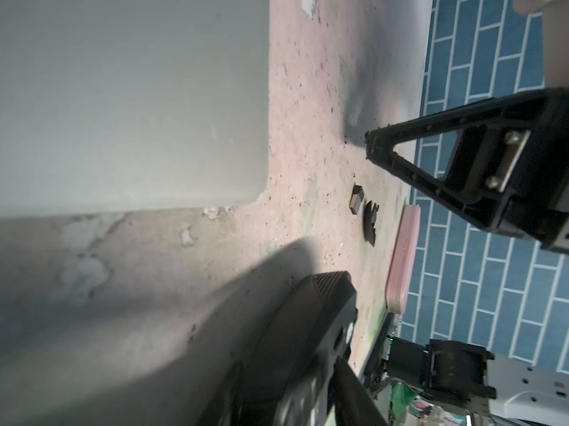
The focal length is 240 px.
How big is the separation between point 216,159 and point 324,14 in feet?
0.348

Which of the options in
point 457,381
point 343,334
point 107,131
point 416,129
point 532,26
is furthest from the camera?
point 532,26

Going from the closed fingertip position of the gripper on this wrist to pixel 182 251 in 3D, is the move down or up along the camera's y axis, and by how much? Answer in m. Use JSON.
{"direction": "up", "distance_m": 0.046}

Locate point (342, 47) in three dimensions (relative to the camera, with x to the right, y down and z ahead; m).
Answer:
(0.034, -0.091, 0.146)

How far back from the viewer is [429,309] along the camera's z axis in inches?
24.58

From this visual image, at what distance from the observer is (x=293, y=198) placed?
115 millimetres

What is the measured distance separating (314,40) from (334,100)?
1.34 inches

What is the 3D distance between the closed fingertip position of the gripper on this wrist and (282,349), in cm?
2.1

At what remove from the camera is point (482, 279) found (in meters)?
0.553

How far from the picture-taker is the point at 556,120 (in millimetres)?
99

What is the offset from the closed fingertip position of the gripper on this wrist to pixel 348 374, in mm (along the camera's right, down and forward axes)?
(20, -4, -13)

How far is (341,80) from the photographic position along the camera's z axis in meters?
0.151

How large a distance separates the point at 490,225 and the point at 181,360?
145mm

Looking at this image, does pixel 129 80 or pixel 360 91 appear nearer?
pixel 129 80

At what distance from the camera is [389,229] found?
362mm

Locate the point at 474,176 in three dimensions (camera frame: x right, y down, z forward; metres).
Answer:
(0.099, -0.017, 0.123)

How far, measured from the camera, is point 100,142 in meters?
0.043

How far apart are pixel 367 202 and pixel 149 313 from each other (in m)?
0.215

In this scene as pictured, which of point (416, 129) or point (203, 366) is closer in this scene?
point (203, 366)

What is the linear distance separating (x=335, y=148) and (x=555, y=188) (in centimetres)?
10.2

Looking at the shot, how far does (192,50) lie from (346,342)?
0.112m

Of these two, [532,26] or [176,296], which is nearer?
[176,296]

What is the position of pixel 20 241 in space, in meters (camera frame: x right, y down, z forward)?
(-0.045, 0.004, 0.041)

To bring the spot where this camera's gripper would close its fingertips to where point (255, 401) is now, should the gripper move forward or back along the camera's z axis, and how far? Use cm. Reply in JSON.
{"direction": "back", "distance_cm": 2.5}

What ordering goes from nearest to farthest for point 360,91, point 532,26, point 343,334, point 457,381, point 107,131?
point 107,131 → point 343,334 → point 360,91 → point 457,381 → point 532,26

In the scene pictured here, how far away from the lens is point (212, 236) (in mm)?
75

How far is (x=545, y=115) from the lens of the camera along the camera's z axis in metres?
0.100
